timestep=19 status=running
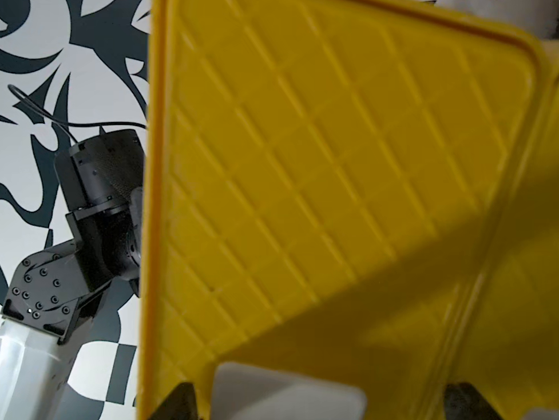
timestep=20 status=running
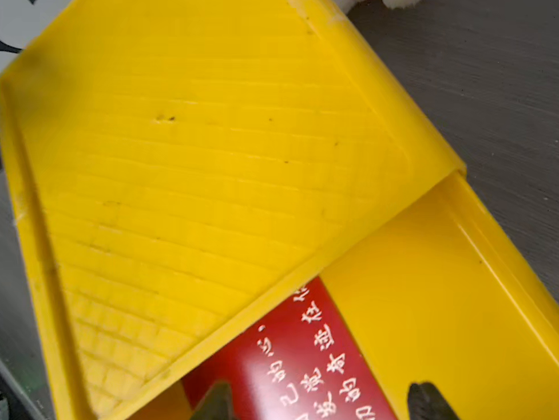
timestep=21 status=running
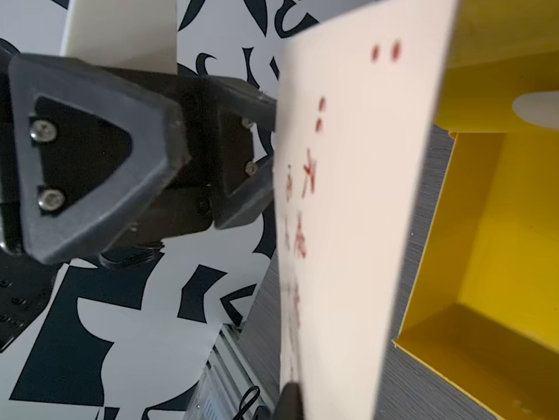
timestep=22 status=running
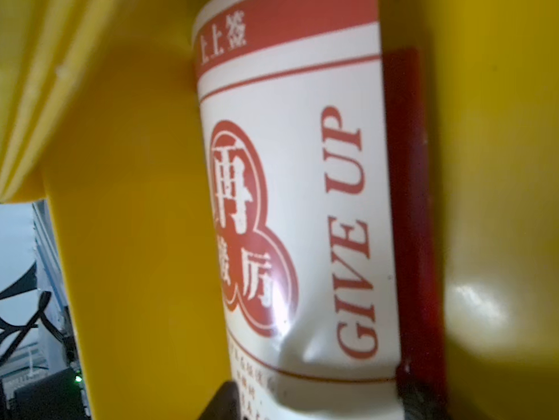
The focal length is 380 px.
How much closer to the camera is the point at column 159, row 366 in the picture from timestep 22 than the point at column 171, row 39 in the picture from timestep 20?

1.9 inches

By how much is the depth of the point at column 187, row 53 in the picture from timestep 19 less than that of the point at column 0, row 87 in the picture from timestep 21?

3.0 inches

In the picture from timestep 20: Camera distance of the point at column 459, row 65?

13.3 inches

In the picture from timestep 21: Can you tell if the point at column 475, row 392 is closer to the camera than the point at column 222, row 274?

Yes

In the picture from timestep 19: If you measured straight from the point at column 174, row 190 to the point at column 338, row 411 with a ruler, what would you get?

2.3 inches

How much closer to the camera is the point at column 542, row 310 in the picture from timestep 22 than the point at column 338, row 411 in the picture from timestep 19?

0.8 inches

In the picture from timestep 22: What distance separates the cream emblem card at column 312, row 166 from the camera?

3.0 inches

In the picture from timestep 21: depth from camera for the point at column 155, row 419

30.8 inches

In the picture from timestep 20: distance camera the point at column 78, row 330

7.7 inches

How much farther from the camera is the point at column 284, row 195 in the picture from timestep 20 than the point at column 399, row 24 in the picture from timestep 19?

3.6 inches

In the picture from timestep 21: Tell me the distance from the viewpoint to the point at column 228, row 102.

6.4 inches

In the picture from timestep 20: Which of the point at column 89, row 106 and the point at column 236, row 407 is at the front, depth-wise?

The point at column 89, row 106

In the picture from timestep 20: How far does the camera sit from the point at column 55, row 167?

8.9 inches

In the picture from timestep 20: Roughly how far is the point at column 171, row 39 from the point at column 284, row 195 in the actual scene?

4.2 inches

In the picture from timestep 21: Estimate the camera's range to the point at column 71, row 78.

4.7 inches

